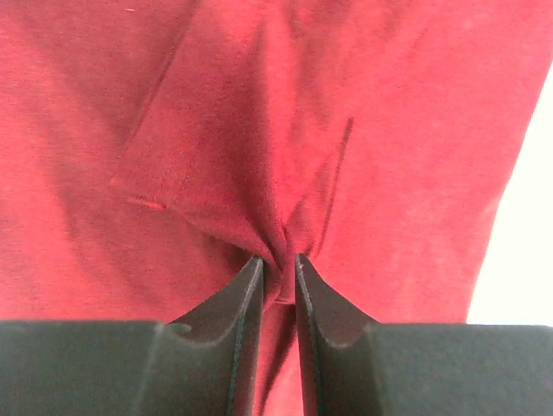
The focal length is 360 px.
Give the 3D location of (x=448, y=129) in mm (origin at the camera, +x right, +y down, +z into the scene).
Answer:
(80, -36, 164)

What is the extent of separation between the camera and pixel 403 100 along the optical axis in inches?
6.18

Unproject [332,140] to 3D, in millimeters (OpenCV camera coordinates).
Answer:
(24, -28, 152)

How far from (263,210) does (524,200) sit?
0.14m

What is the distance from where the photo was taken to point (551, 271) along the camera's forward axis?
0.21m

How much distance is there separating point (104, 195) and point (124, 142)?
0.02 meters

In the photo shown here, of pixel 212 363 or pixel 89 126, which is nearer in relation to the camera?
pixel 212 363

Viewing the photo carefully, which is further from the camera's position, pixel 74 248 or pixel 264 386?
pixel 264 386

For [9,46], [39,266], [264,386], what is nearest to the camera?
[9,46]

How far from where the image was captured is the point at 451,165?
17.0 cm

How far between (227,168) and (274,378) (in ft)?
0.38

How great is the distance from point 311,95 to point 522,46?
10.1cm

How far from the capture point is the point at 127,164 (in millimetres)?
137

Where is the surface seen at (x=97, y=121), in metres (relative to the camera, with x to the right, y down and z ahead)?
(-0.067, -0.032, 0.134)

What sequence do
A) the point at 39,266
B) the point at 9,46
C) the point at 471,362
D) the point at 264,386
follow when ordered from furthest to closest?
the point at 264,386, the point at 39,266, the point at 9,46, the point at 471,362

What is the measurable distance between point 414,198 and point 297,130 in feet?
0.23

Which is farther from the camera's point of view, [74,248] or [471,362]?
[74,248]

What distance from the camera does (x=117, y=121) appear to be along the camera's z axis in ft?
0.44

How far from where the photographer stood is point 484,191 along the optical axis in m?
0.18

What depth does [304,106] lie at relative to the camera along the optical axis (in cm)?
14.4

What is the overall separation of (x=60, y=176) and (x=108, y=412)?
136 millimetres

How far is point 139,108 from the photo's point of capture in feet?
0.44

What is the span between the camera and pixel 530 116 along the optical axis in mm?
170
